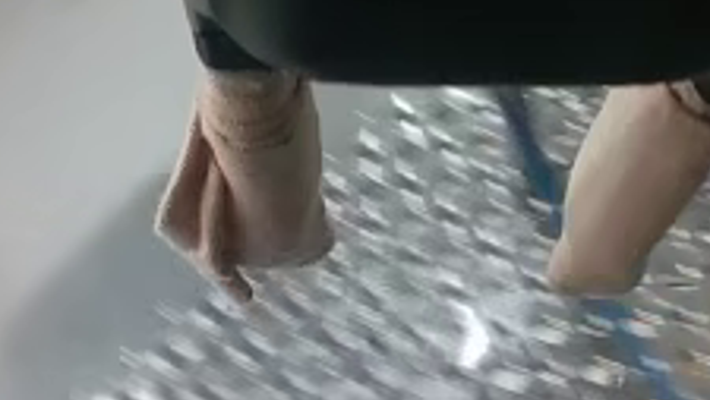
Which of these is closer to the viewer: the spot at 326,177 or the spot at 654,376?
spot at 654,376
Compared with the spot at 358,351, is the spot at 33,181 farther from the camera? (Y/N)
Y
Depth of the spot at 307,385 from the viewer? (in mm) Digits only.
312
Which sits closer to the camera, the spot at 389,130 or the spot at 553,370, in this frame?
spot at 553,370
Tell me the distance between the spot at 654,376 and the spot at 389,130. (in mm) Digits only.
127
